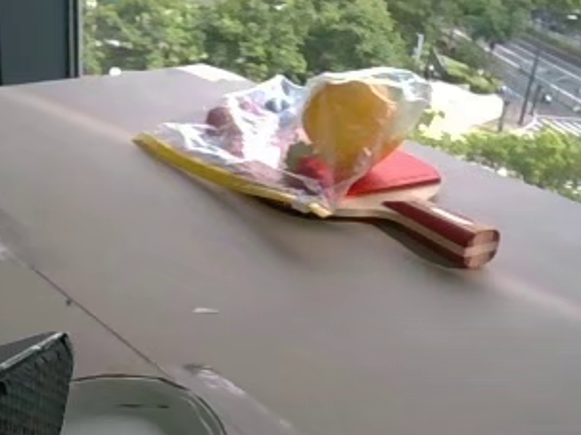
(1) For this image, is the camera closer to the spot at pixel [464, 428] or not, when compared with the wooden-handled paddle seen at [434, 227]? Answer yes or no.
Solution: yes
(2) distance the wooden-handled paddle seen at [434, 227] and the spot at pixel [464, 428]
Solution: 19 centimeters
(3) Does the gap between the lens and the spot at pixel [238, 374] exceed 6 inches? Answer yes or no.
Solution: yes
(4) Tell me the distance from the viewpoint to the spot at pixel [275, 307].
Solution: 39 centimeters
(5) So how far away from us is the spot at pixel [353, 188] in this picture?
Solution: 52 centimeters
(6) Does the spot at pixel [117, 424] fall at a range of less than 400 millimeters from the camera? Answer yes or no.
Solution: yes
